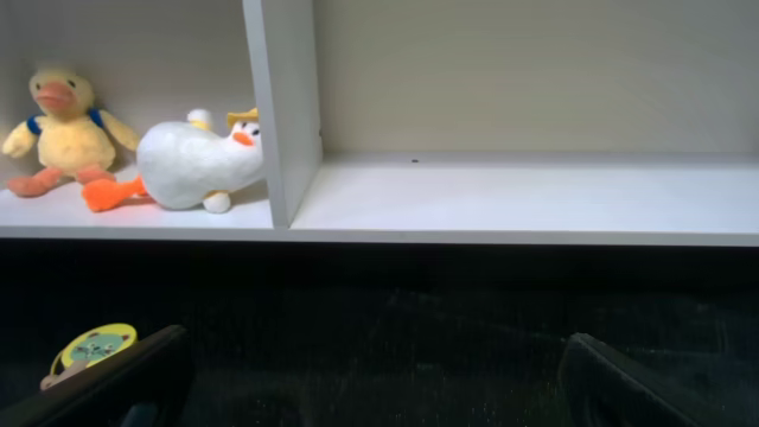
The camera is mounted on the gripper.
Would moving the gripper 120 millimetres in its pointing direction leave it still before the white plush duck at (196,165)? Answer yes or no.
Yes.
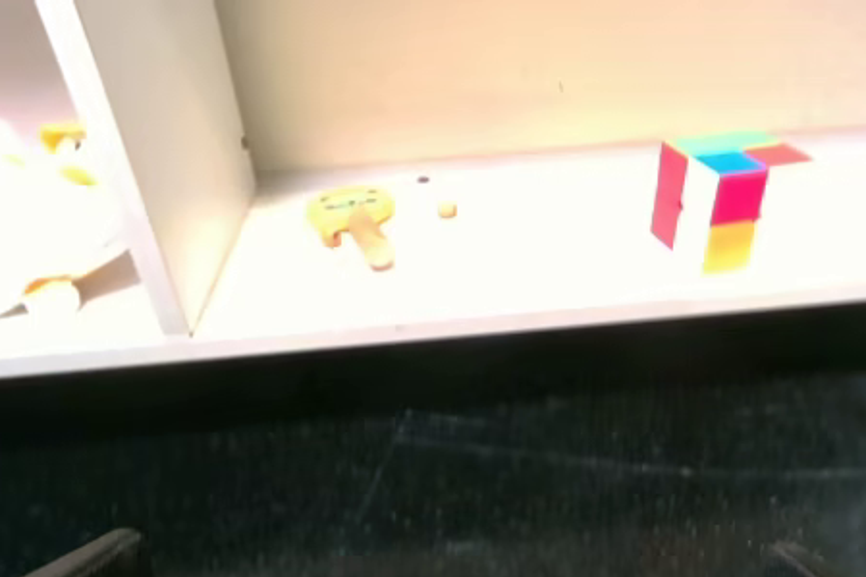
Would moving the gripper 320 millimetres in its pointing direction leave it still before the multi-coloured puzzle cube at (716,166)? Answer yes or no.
No.
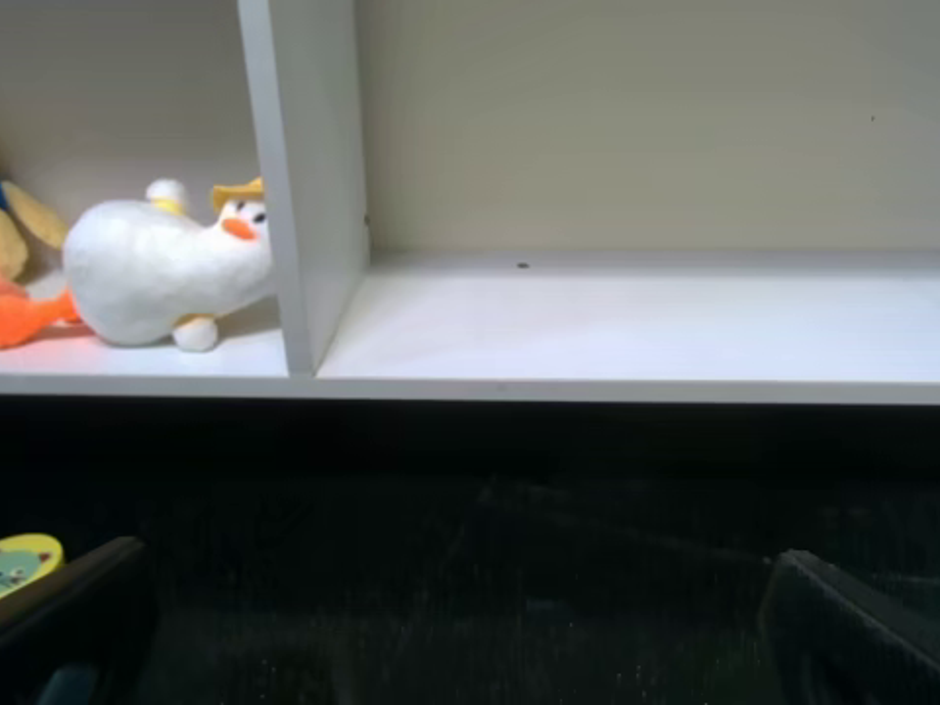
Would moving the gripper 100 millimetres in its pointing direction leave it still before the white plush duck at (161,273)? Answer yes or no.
Yes.
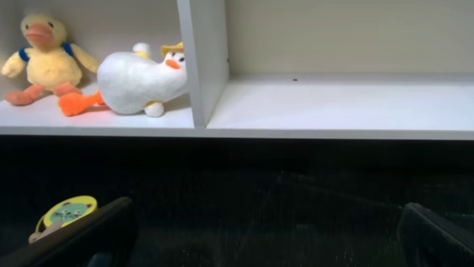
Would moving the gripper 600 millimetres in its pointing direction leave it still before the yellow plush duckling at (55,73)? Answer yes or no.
No.
